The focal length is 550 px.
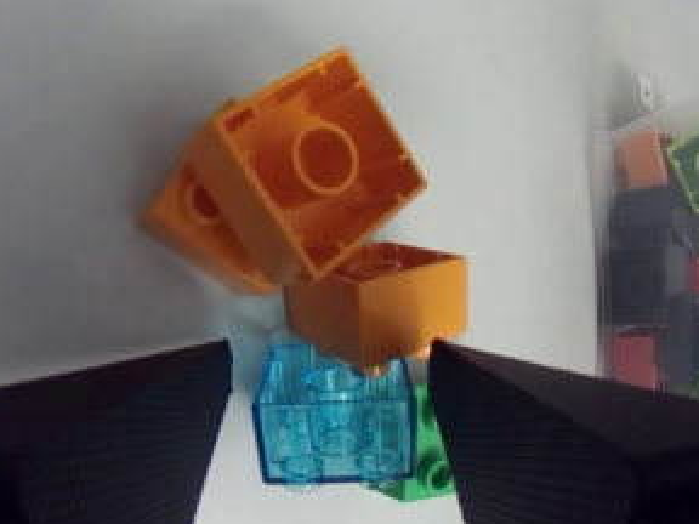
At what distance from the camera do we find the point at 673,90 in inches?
11.22

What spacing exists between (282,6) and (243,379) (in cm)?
10.2

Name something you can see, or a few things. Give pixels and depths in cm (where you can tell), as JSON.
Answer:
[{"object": "small green brick", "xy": [425, 466]}, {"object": "translucent blue brick", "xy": [326, 437], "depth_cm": 11.8}]

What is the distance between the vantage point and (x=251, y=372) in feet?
0.435

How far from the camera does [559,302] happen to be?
200mm

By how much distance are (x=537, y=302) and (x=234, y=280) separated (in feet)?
0.391

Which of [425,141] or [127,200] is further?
[425,141]

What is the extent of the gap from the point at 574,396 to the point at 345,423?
2.33 inches

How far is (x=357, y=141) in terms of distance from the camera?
0.104m

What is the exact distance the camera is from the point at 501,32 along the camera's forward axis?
0.636 ft

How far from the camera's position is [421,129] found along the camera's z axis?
167 millimetres

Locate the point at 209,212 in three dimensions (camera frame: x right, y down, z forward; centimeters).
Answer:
(-2.7, -0.9, 10.5)

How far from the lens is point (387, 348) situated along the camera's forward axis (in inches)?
4.62

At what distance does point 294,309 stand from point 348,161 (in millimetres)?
47

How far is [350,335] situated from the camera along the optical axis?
0.381 ft

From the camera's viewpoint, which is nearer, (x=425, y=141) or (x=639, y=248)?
(x=425, y=141)

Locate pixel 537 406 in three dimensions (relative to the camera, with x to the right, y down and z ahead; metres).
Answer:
(0.026, 0.020, 0.072)

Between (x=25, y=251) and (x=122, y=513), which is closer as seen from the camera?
(x=122, y=513)
